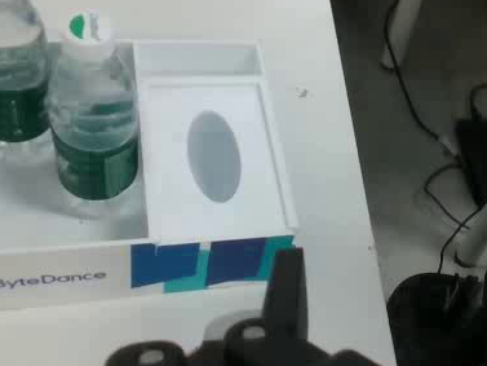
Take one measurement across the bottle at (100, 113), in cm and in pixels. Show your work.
True size ≈ 5.8 cm
Edges: (50, 119), (135, 110)
Size in pixels = sqrt((135 - 50)^2 + (119 - 110)^2) = 85 px
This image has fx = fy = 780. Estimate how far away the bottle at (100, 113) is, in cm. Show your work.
Depth = focal length * true size / size in pixels = 780 * 5.8 / 85 = 53.2 cm
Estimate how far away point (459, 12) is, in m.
2.255
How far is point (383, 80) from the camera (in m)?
2.019
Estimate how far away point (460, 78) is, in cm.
209.0
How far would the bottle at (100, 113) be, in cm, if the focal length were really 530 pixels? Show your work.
Depth = focal length * true size / size in pixels = 530 * 5.8 / 85 = 36.2 cm
